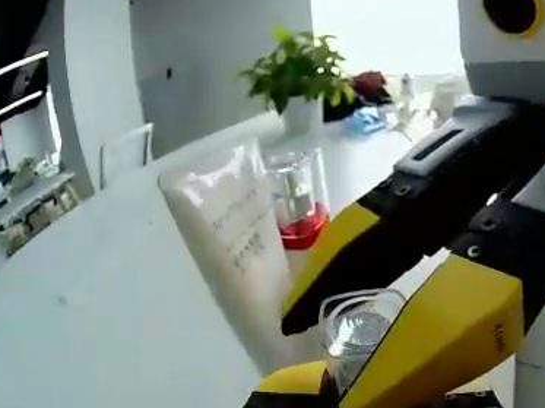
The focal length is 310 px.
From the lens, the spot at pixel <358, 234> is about 10 centimeters away.
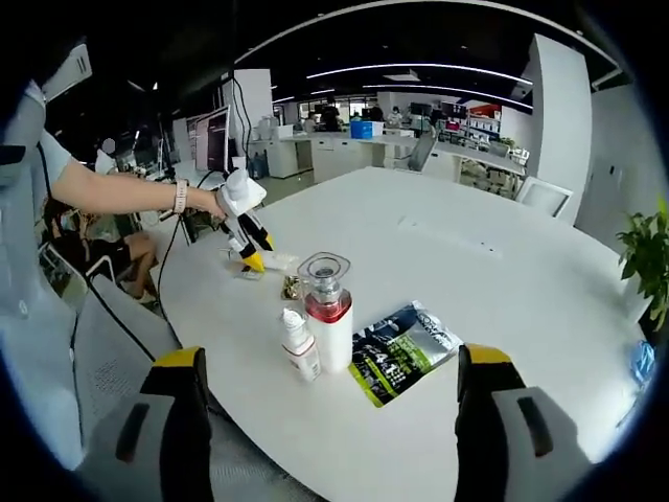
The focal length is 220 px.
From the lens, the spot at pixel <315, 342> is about 21 centimeters away.
